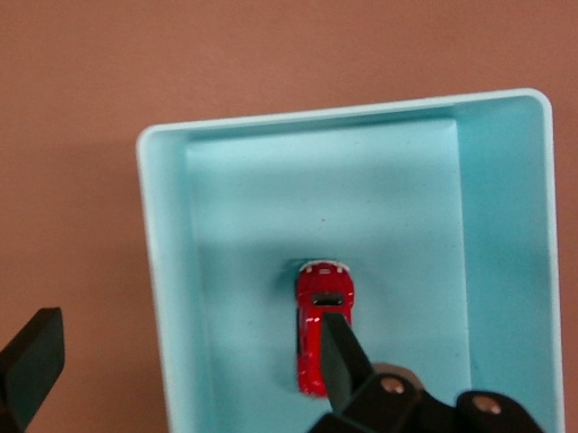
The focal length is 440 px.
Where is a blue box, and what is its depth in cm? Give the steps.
Location: (165, 263)
Endpoints: (151, 277), (556, 260)
Size in the image = sqrt((556 - 151)^2 + (277 - 260)^2) = 405 px
True size: about 24.0 cm
Depth = focal length * true size / size in the image = 440 * 24.0 / 405 = 26.1 cm
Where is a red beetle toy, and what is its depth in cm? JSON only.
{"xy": [316, 296], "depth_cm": 32.8}
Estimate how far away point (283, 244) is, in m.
0.367
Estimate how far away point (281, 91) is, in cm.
35.7
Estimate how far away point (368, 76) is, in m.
0.350
